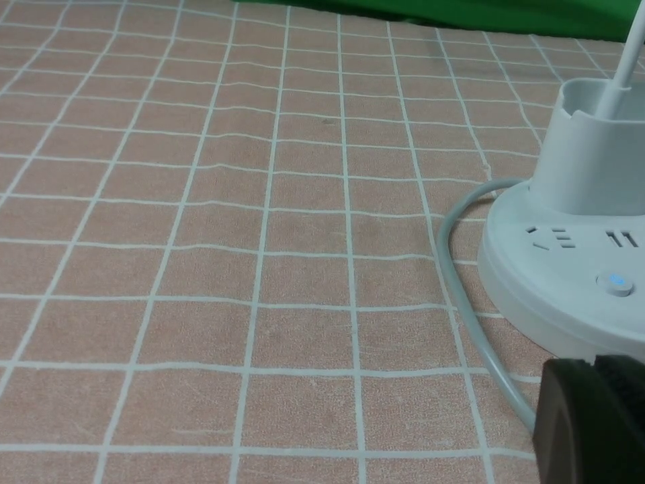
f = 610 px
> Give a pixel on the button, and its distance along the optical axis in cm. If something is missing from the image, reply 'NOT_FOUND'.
(x=615, y=284), 27.6cm
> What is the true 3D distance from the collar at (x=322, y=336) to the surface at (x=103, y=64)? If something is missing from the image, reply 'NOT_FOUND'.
NOT_FOUND
